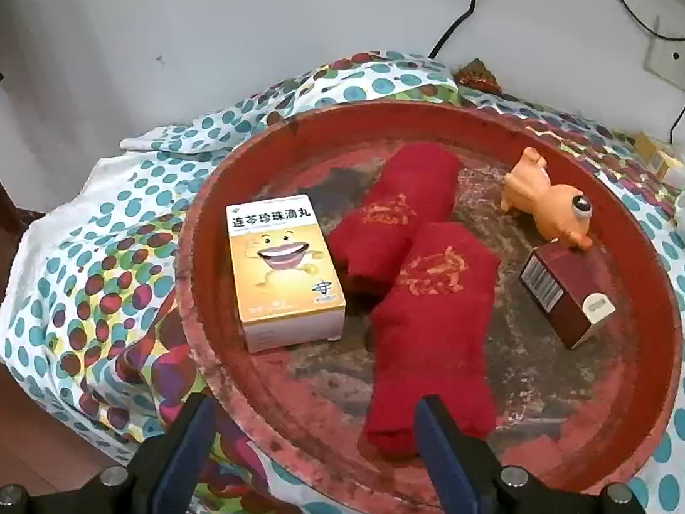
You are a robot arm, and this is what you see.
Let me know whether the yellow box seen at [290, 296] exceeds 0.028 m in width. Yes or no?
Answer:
Yes.
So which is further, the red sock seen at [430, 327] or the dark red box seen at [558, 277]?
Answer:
The dark red box.
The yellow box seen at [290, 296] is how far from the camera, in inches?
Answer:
~7.2 in.
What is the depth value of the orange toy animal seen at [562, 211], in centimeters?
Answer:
~21.3 cm.
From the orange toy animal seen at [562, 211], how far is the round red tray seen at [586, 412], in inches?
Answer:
~5.1 in.
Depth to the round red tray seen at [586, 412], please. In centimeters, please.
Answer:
~16.8 cm.
